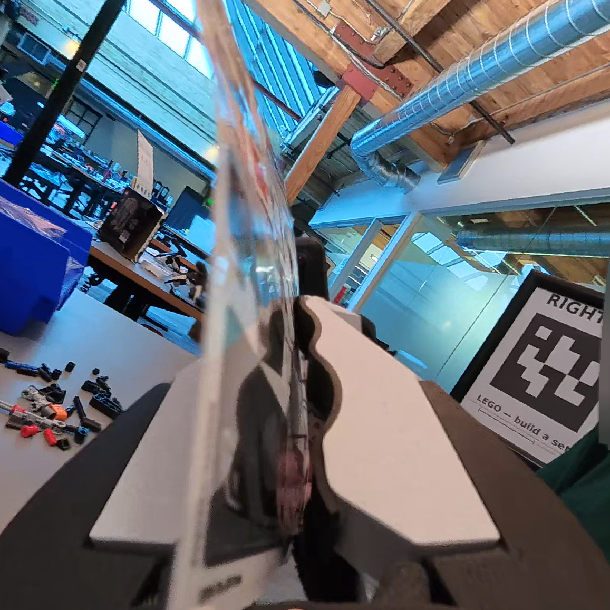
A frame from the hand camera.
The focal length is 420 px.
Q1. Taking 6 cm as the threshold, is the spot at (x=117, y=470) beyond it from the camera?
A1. yes

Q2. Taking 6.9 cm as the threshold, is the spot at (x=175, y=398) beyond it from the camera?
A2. yes

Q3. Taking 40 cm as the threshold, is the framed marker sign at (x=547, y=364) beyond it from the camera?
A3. yes

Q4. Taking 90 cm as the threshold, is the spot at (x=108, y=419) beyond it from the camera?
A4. no

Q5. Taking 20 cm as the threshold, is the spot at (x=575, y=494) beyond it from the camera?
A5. yes

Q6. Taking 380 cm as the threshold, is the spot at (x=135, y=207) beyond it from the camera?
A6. no

